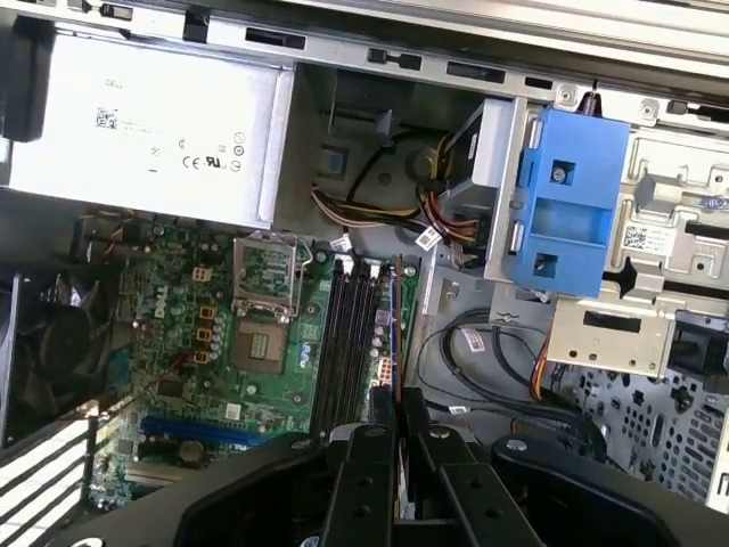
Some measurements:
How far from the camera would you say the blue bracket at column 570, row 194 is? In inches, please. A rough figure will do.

8 inches

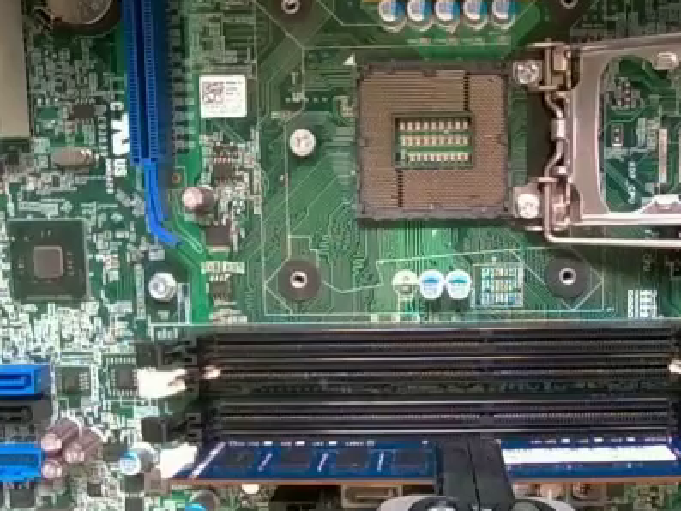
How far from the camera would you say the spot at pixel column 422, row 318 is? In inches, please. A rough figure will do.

7 inches

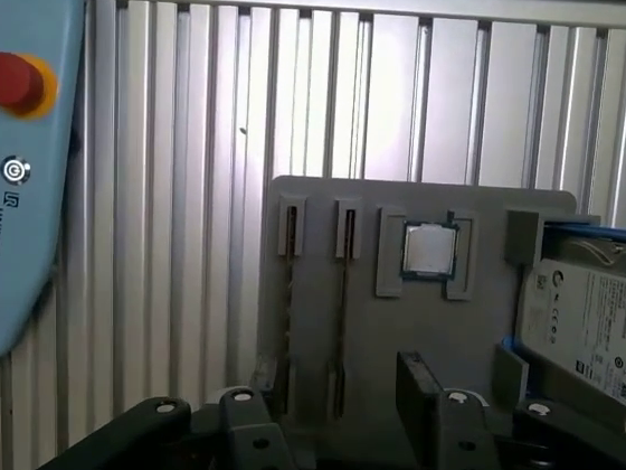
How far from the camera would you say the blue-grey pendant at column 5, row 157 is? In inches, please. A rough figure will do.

10 inches

